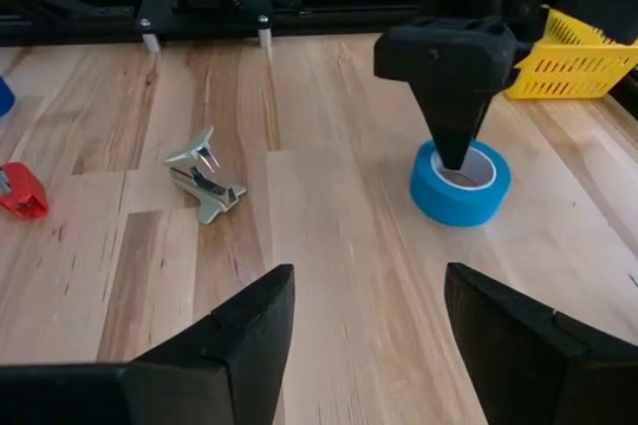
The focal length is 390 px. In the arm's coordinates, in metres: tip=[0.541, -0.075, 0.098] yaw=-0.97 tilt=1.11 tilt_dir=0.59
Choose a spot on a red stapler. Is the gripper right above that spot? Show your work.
Red stapler: pixel (20, 198)
Where the gripper would land: (358, 392)
Offset right in the image ≈ -0.197 m
Offset up in the image ≈ 0.096 m
Image right, in the arm's axes = (cos(yaw), sin(yaw)) = (cos(-0.97), sin(-0.97)) = (0.565, -0.825)
Image up, in the arm's axes = (-sin(yaw), cos(yaw)) = (0.825, 0.565)
Move = offset right · image right + offset up · image up = -0.197 · (0.565, -0.825) + 0.096 · (0.825, 0.565) = (-0.032, 0.217) m
New position = tip + move = (0.541, -0.075) + (-0.032, 0.217) = (0.509, 0.142) m
Length of the move = √((-0.032)² + 0.217²) = 0.219 m
Lined up (within 0.02 m)? 0.219 ≥ 0.02, so no
